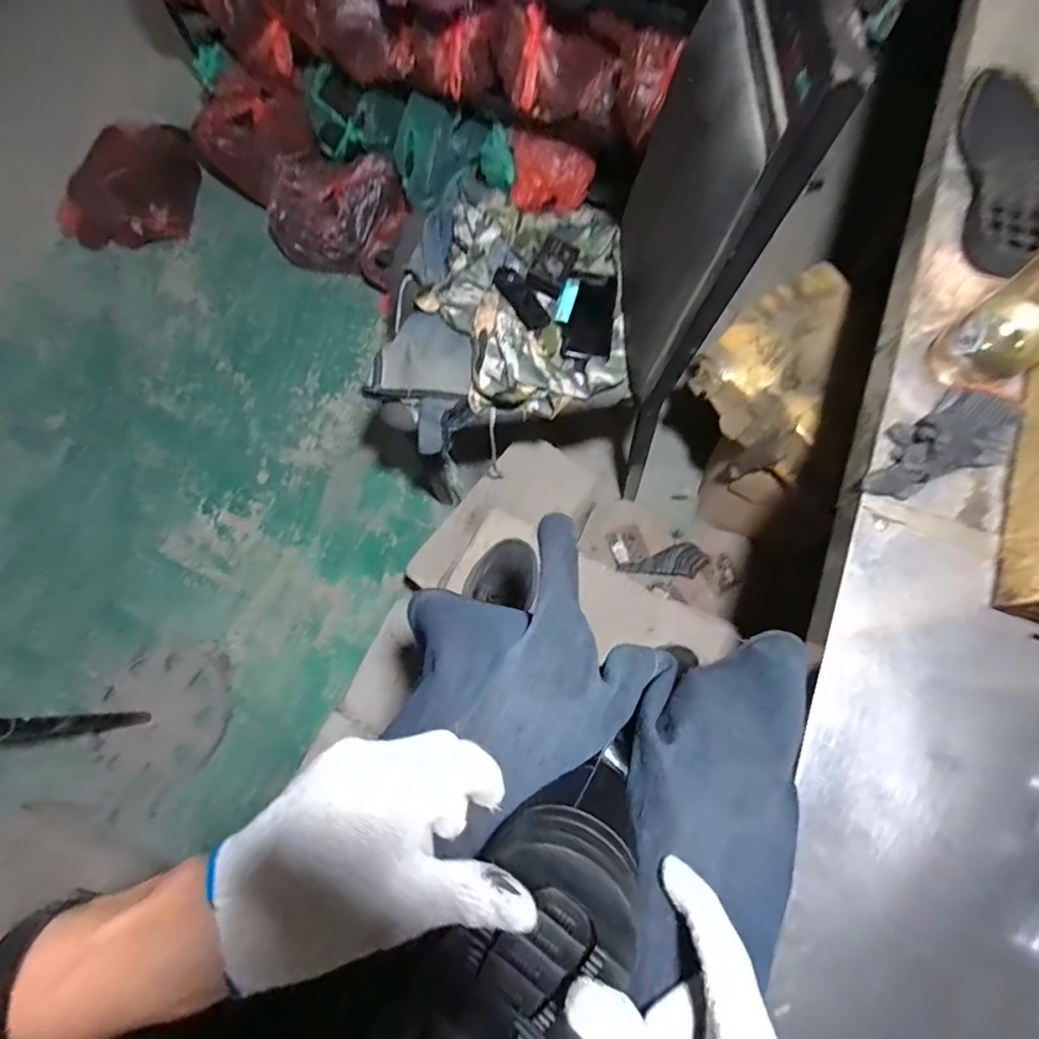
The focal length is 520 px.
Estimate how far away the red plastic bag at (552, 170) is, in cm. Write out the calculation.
Edges: (514, 169), (595, 169)
Physical span ≈ 19.5 cm
Span in the image = 595 - 514 = 81 px
Distance from the camera = focal length × physical span / span in the image = 520 × 19.5 / 81 = 125.2 cm
